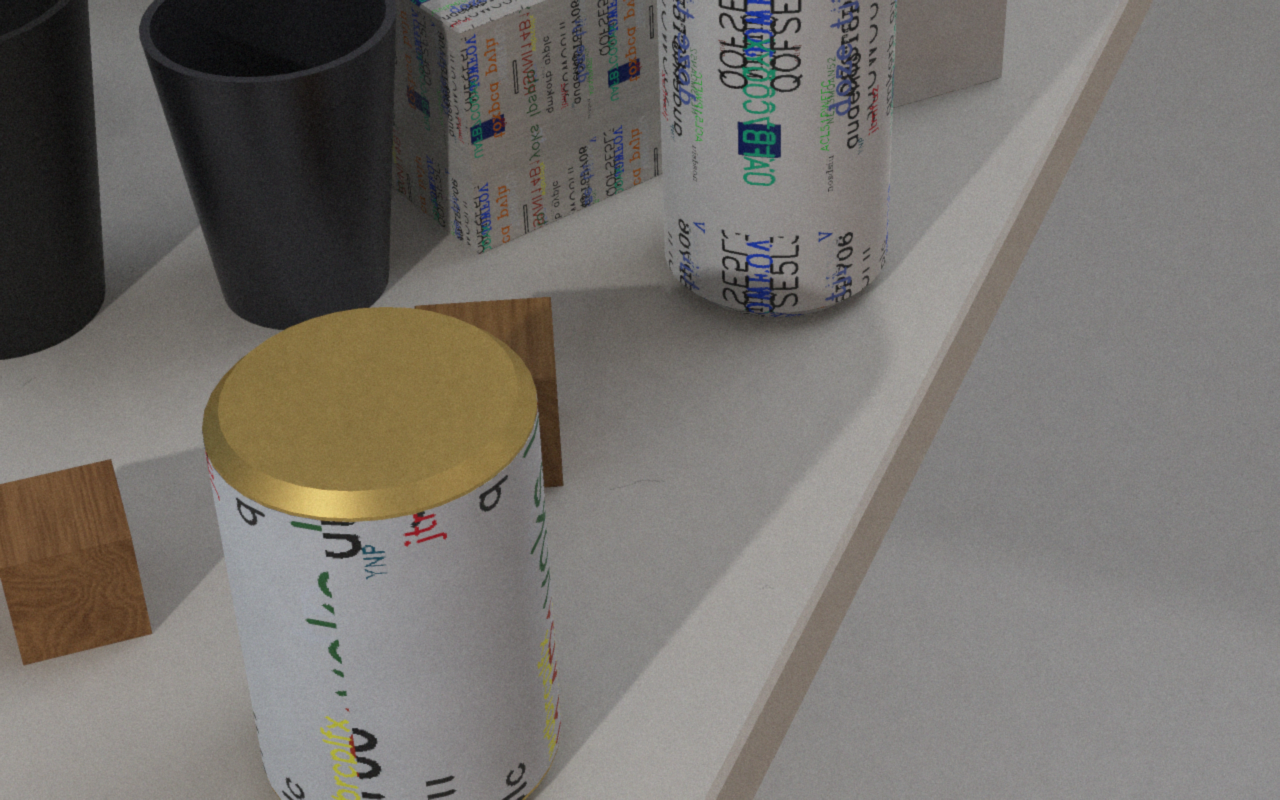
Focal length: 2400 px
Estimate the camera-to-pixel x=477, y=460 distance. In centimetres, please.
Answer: 51.0cm
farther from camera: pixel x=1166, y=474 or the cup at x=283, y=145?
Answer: pixel x=1166, y=474
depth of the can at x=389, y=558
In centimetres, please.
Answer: 50.9cm
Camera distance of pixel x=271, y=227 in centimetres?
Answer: 70.6cm
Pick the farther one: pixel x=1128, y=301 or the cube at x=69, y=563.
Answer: pixel x=1128, y=301
